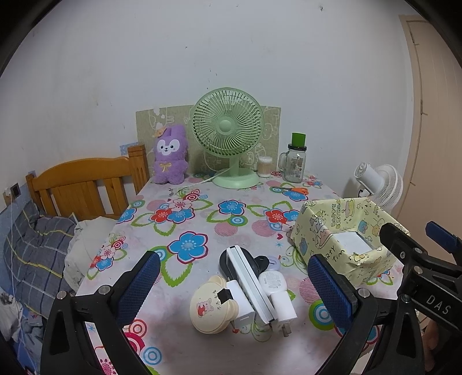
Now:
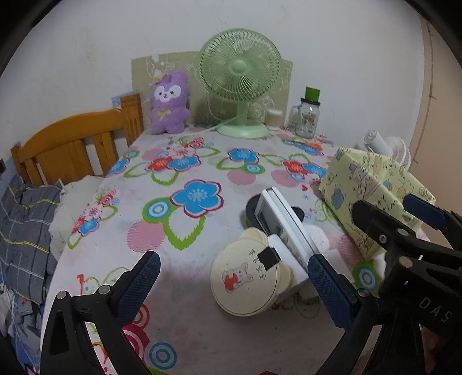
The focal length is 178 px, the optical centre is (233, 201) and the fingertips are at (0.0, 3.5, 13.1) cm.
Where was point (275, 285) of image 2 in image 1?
[225, 314]
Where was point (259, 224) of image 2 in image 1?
[229, 271]
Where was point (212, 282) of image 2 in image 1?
[190, 310]
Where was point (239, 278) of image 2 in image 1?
[206, 308]
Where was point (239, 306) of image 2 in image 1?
[204, 326]
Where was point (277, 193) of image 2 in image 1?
[238, 249]
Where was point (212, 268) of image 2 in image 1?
[191, 301]
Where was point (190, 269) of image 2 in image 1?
[177, 300]
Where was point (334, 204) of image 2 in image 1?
[301, 251]
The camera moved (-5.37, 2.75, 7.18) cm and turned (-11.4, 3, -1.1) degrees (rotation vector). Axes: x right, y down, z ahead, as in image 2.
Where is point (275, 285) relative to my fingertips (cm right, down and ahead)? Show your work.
In image 1: (225, 314)
Lens distortion: too large to triangulate
Depth by eye ~ 12.5 cm
Right of the camera ~ 3.3 cm
Down from the camera ~ 6.5 cm
From the fingertips = (right, down, depth) - fingertips = (3.3, 6.5, 12.5) - (0.0, 3.5, 13.1) = (3.3, 3.0, -0.6) cm
Between the fingers? no
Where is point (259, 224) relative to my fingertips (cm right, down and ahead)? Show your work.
In image 1: (229, 271)
Lens distortion: small
With the camera's turn undone = (229, 271) rotated by (11.4, -3, 1.1) degrees = (219, 233)
Shift in x = 219 - 259 = -40 px
Pixels from centre = 219 - 233 = -14 px
Depth = (focal length * move right - pixels from centre * move ahead) / shift = (178 * (-5.37) - (-14) * 7.18) / (-40) = (-955.86 - (-100.52)) / (-40) = -855.34 / (-40) = 21.4 cm
Right of the camera = (x - centre x) * depth / focal length = (259 - 233) * 21.4 / 178 = 3.1 cm
Down from the camera = (y - centre y) * depth / focal length = (224 - 201) * 21.4 / 178 = 2.8 cm
From the fingertips = (right, down, depth) - fingertips = (3.1, 2.8, 21.4) - (0.0, 3.5, 13.1) = (3.1, -0.7, 8.3) cm
Between the fingers? no
